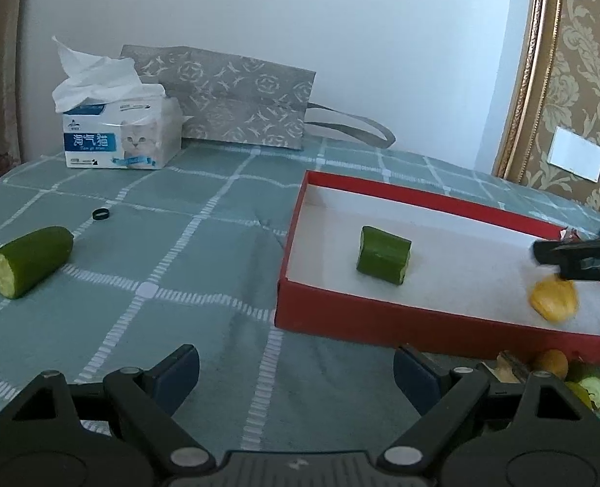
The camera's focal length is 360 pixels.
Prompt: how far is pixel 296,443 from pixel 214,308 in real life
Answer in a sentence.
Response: A straight line from pixel 214,308 to pixel 296,443 would be 10.0 cm long.

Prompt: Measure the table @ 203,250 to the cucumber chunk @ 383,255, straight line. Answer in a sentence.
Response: The cucumber chunk @ 383,255 lies at a distance from the table @ 203,250 of about 13.2 cm.

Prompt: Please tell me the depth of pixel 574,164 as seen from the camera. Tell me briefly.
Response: From the lens, pixel 574,164 is about 67.3 cm away.

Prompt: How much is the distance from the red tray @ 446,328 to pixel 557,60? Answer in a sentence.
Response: A string stretched from the red tray @ 446,328 to pixel 557,60 would measure 76.1 cm.

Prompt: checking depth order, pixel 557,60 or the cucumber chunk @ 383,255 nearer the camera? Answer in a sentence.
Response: Of pixel 557,60 and the cucumber chunk @ 383,255, the lower depth value goes to the cucumber chunk @ 383,255.

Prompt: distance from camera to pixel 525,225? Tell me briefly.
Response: The z-distance from the camera to pixel 525,225 is 35.6 cm.

